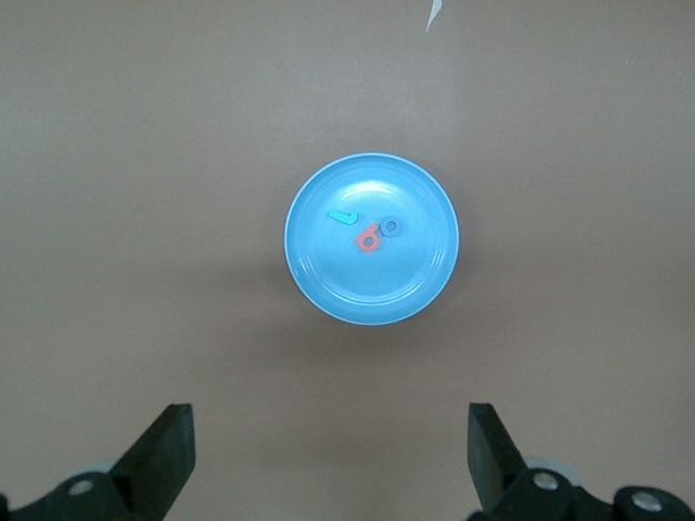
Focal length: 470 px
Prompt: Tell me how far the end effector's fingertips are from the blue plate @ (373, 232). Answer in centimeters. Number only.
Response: 38.5

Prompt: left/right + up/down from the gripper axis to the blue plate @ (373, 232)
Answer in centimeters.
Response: 2.3 right / 3.4 up

